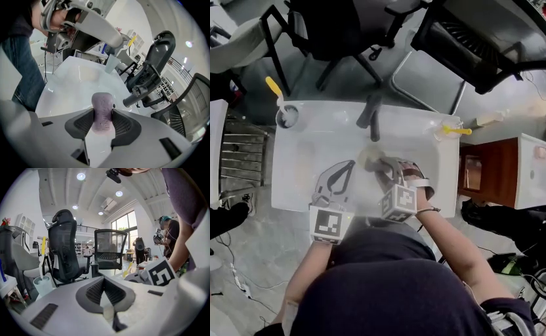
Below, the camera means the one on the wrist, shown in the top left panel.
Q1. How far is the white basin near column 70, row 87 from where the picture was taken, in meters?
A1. ~0.170 m.

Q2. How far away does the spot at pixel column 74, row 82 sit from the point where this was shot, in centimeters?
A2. ~19.0 cm.

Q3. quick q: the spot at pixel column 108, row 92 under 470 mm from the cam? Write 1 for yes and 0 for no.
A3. 1

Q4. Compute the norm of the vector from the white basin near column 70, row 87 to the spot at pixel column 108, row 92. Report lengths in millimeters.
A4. ~160 mm.

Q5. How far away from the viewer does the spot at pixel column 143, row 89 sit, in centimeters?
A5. ~9.9 cm.

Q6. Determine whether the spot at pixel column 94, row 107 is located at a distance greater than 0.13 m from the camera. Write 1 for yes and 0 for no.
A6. 0

